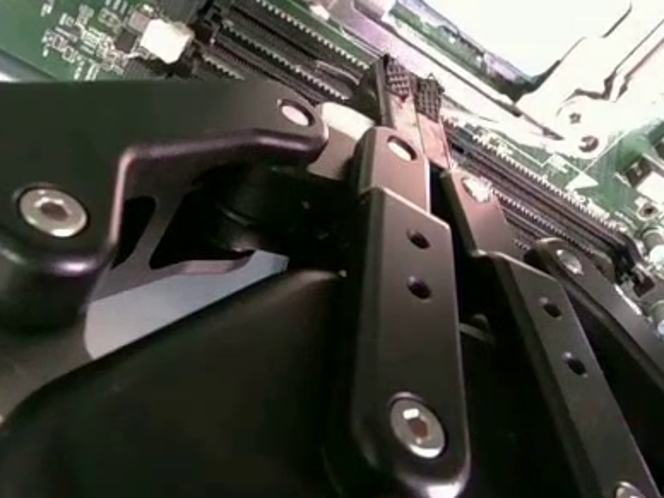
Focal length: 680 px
[request] Tell me the distance from the viewpoint to the cpu cover located at (618, 47).
[reply] Roughly 0.158 m from the viewpoint.
[request] Tell me the distance from the viewpoint to pixel (339, 142).
[reply] Roughly 0.132 m from the viewpoint.
[request] Tell me the distance from the viewpoint to pixel (361, 387).
[reply] Roughly 0.072 m from the viewpoint.
[request] Tell me the distance from the viewpoint to pixel (16, 302).
[reply] Roughly 0.073 m from the viewpoint.
